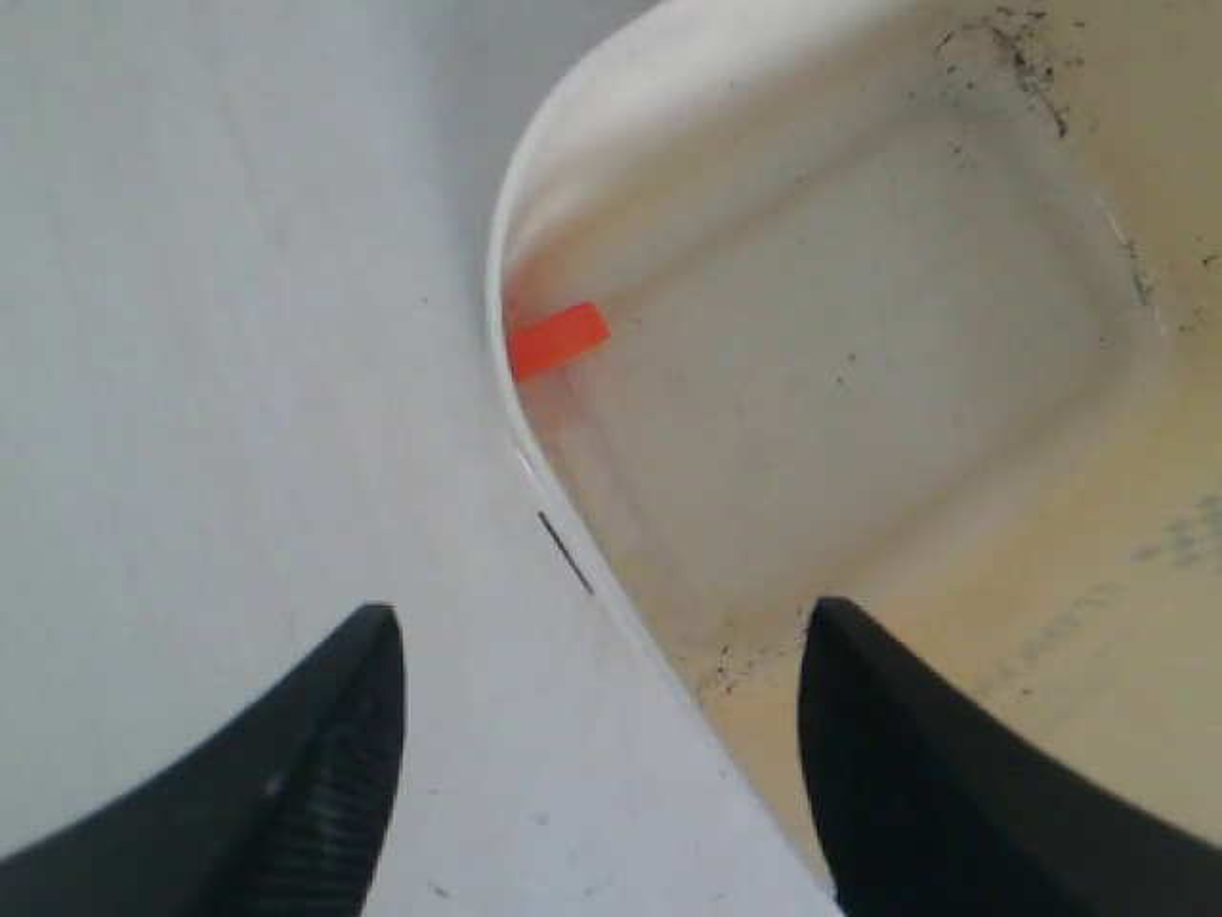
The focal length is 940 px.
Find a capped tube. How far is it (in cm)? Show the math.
Location: (558, 341)
Endpoints: (511, 358), (605, 320)
Size in pixels = √((605 − 511)² + (358 − 320)²) = 101 px
Actual size ≈ 3.2 cm
Depth = focal length × actual size / size in pixels = 940 × 3.2 / 101 = 29.8 cm
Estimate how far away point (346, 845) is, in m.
0.092
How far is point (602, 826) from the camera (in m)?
0.286
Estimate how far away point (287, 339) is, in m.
0.277
